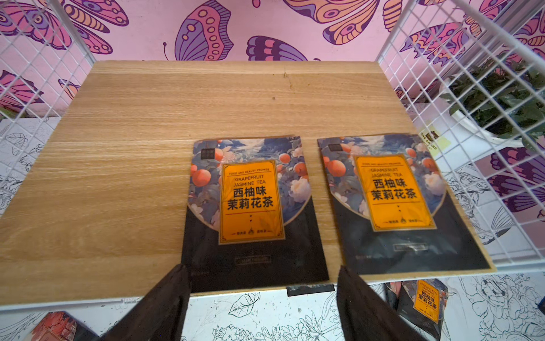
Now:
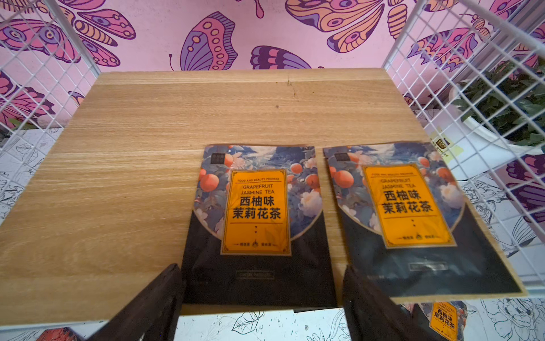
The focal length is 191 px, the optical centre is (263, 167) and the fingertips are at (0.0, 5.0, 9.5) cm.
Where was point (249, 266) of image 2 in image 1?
[247, 253]
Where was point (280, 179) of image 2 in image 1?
[270, 169]
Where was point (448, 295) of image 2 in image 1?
[427, 272]
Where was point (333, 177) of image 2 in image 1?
[327, 166]
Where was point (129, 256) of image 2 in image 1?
[134, 240]
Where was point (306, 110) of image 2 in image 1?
[302, 102]
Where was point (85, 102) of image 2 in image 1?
[82, 91]
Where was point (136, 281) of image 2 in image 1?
[141, 262]
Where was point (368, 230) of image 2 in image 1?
[358, 215]
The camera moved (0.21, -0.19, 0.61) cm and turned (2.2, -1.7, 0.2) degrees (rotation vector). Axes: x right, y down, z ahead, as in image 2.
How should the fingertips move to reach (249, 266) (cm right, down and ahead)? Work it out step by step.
In image 1: (247, 253)
Lens distortion: small
With the camera's turn undone = (247, 253) rotated by (-2.2, 1.7, -0.2) degrees = (253, 262)
Parallax in x = 253 - 249 = 4 px, too small to triangulate
Depth by eye ~ 10.0 cm
Right of the camera ~ -0.7 cm
Down from the camera ~ 4.9 cm
Offset = (right, down, depth) - fingertips = (-0.7, 4.9, 10.0) - (0.0, 5.0, 9.5) = (-0.7, -0.1, 0.5) cm
Between the fingers? yes
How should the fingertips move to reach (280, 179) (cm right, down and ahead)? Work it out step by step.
In image 1: (270, 169)
Lens distortion: small
With the camera's turn undone = (270, 169) rotated by (-2.2, 1.7, -0.2) degrees = (276, 176)
Parallax in x = 276 - 280 = -4 px, too small to triangulate
Depth by eye ~ 12.8 cm
Right of the camera = (x - centre x) * depth / focal length = (280 - 263) * 12.8 / 191 = 1.1 cm
Down from the camera = (y - centre y) * depth / focal length = (179 - 167) * 12.8 / 191 = 0.8 cm
Offset = (right, down, depth) - fingertips = (1.1, 0.8, 12.8) - (0.0, 5.0, 9.5) = (1.1, -4.2, 3.3) cm
Between the fingers? no
